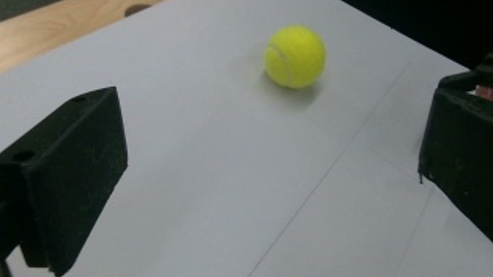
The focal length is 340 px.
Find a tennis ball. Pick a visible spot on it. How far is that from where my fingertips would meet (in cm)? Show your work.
Where the fingertips would meet: at (266, 119), depth ≈ 10.8 cm
Tennis ball: at (295, 54), depth ≈ 34.5 cm
Ahead = object depth − fingertip depth = 34.5 − 10.8 = 23.7 cm
Right of the fingertips ≈ 3.9 cm
Down from the fingertips ≈ -7.6 cm
Distance = √(ahead² + right² + down²) = √(23.7² + 3.9² + (-7.6)²) = 25.2 cm
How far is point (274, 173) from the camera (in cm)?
31.4
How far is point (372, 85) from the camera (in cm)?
42.7
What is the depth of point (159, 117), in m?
0.327
